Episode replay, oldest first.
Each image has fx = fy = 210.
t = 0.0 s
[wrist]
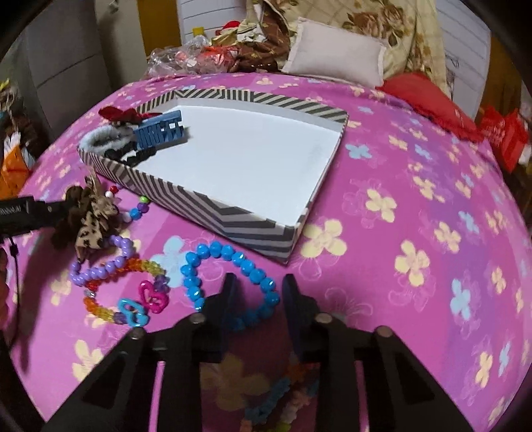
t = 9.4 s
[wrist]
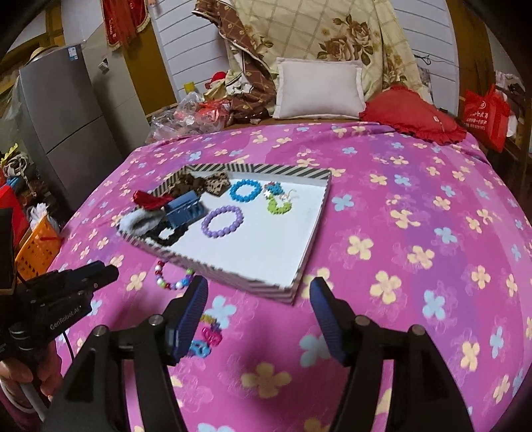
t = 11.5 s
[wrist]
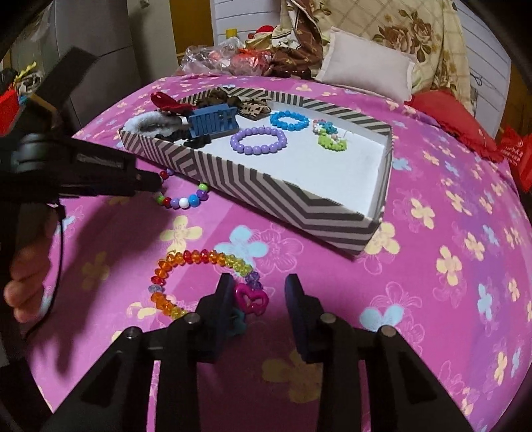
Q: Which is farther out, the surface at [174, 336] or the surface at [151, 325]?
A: That would be the surface at [151, 325].
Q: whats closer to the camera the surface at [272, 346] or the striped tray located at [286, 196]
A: It's the surface at [272, 346].
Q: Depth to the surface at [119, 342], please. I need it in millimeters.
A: It's about 58 millimeters away.
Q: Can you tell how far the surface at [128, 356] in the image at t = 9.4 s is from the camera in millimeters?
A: Approximately 59 millimeters.
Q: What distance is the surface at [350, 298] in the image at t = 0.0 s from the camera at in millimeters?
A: It's roughly 121 millimeters from the lens.
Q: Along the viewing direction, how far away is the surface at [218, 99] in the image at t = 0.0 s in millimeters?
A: About 297 millimeters from the camera.
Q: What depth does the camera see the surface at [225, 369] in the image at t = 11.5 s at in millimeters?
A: It's roughly 97 millimeters from the lens.
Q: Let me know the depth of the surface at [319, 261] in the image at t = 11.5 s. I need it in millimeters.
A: Approximately 139 millimeters.
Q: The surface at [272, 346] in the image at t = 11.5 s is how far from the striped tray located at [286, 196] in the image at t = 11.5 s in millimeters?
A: That's roughly 93 millimeters.
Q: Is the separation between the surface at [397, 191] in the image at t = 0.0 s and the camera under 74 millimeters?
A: No.
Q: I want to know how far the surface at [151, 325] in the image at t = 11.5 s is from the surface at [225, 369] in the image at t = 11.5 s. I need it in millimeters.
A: They're about 58 millimeters apart.
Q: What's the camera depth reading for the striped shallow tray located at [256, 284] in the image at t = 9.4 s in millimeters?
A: That's 192 millimeters.
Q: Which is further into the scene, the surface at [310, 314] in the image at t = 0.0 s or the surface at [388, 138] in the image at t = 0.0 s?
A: The surface at [388, 138] in the image at t = 0.0 s.
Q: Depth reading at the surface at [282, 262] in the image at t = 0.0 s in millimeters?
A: The depth is 139 millimeters.
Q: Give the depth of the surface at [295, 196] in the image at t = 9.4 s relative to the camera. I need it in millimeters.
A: 331 millimeters or so.
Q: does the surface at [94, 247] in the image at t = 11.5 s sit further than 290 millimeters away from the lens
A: No.
